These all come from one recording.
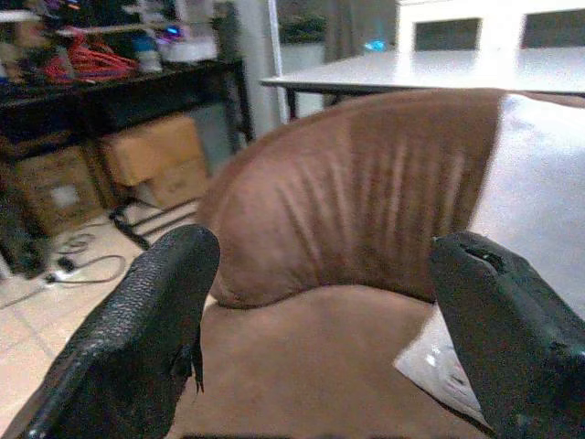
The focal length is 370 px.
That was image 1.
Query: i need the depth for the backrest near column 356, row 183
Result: ~71.5 centimetres.
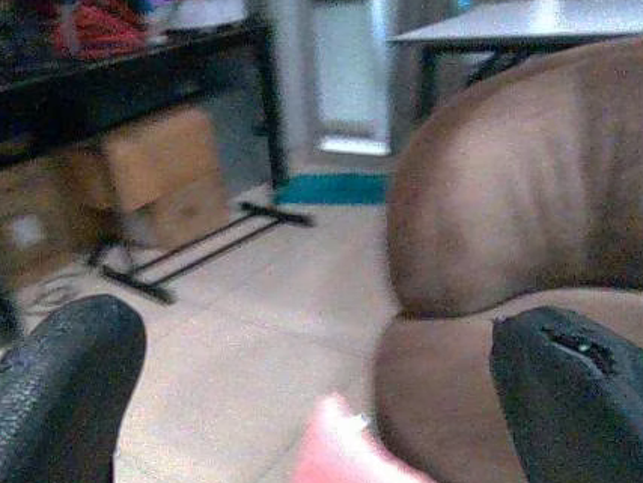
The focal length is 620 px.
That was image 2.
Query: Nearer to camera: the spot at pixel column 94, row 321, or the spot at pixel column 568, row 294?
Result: The spot at pixel column 94, row 321.
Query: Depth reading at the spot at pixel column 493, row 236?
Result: ~95.8 centimetres.
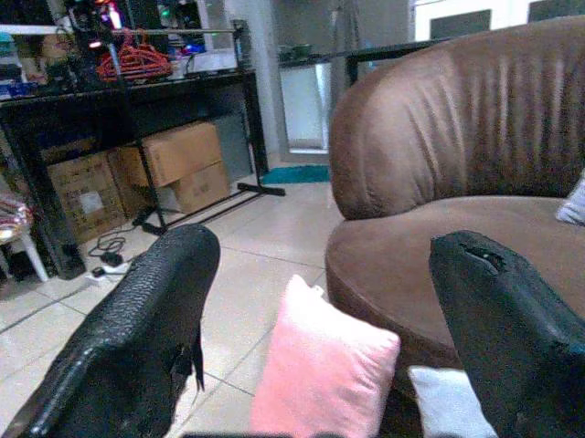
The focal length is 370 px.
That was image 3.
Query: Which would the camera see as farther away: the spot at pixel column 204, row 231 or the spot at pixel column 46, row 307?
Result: The spot at pixel column 46, row 307.
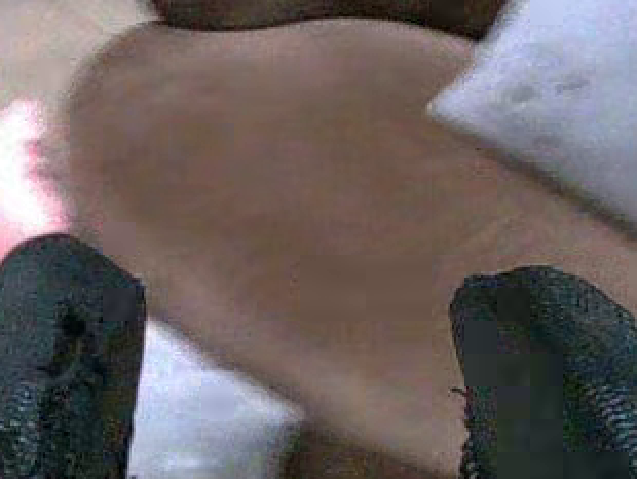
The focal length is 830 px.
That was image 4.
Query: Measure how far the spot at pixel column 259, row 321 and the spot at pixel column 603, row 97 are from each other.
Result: ~31.8 centimetres.
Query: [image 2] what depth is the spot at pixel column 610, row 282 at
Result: ~101.5 centimetres.
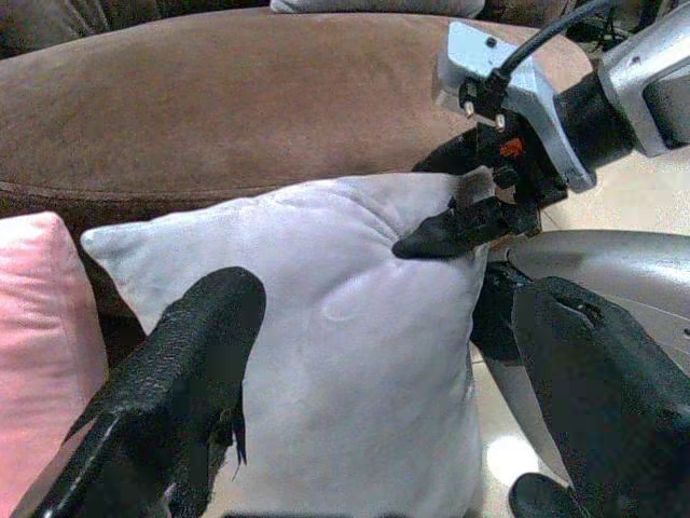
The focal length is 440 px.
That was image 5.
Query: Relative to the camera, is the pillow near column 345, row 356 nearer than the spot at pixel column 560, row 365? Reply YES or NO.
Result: NO.
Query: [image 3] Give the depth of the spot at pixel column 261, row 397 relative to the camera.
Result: ~66.9 centimetres.
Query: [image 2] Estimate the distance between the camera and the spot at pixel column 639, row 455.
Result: ~6.7 centimetres.
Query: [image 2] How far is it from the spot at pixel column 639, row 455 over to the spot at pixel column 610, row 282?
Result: ~104.0 centimetres.
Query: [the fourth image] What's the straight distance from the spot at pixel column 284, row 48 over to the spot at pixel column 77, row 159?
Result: ~26.9 centimetres.
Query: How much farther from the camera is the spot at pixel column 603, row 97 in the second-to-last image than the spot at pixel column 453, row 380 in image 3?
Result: 25.2 centimetres.
